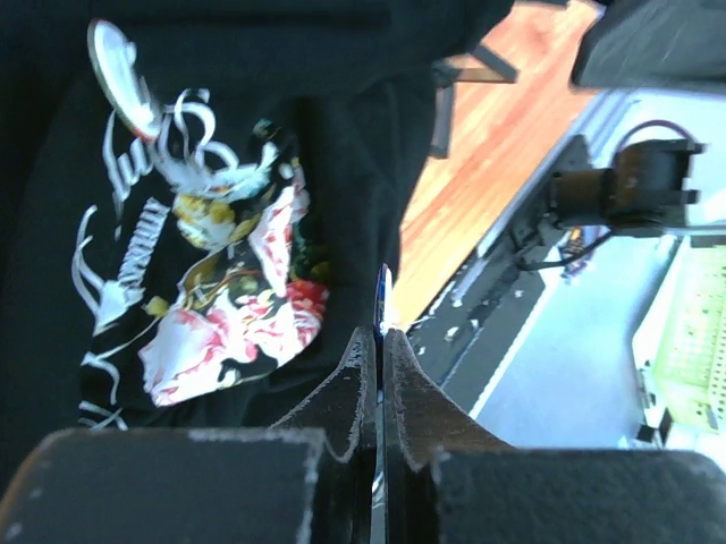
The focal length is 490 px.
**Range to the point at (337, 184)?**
About 0.297 meters

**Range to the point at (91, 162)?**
About 0.213 meters

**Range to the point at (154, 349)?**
About 0.241 meters

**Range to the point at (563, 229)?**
About 0.564 meters

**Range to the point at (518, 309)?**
About 0.522 meters

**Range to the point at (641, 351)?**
About 0.757 meters

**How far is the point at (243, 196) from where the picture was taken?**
About 0.255 meters

